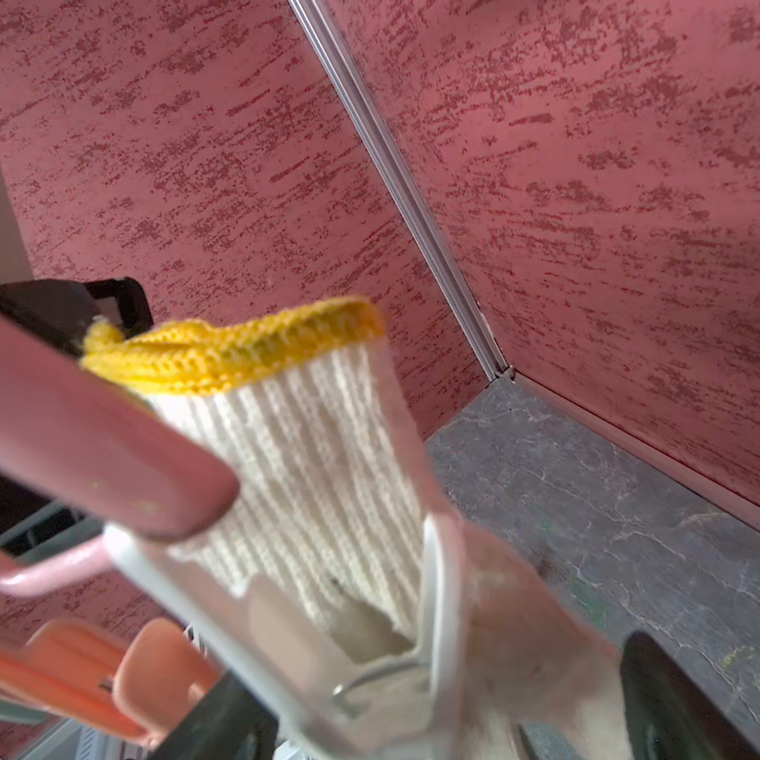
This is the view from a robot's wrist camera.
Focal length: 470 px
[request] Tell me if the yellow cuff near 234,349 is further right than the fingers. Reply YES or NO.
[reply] NO
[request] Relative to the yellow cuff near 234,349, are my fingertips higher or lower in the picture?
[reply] lower
